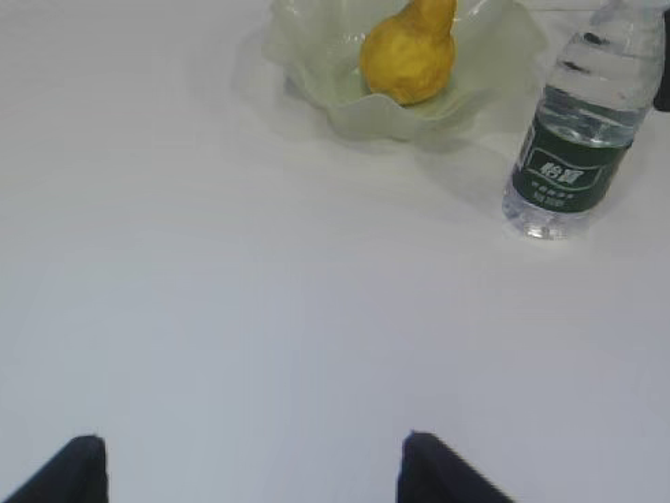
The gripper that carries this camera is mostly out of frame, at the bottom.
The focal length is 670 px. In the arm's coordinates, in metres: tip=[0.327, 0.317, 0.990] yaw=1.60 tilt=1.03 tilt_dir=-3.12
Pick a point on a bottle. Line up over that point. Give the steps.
Bottle: pixel (602, 85)
Spot straight below the gripper: below the picture
Offset right in the picture ≈ 0.199 m
Offset up in the picture ≈ 0.282 m
Picture right, in the arm's axes = (cos(yaw), sin(yaw)) = (cos(1.60), sin(1.60)) = (-0.029, 1.000)
Picture up, in the arm's axes = (-sin(yaw), cos(yaw)) = (-1.000, -0.029)
Move = offset right × picture right + offset up × picture up = 0.199 × (-0.029, 1.000) + 0.282 × (-1.000, -0.029) = (-0.288, 0.191) m
Target = tip + move = (0.327, 0.317) + (-0.288, 0.191) = (0.039, 0.508) m
Length of the move = √((-0.288)² + 0.191²) = 0.346 m
Lined up before moving (within 0.02 m)? 0.346 ≥ 0.02, so no
